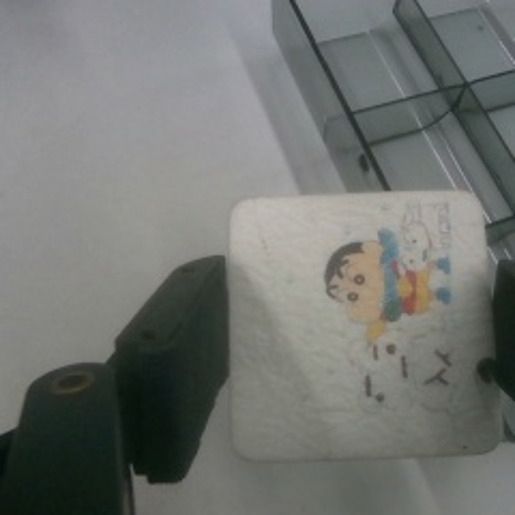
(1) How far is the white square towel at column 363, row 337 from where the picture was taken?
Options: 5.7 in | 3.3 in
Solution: 3.3 in
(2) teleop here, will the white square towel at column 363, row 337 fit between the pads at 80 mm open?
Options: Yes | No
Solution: Yes
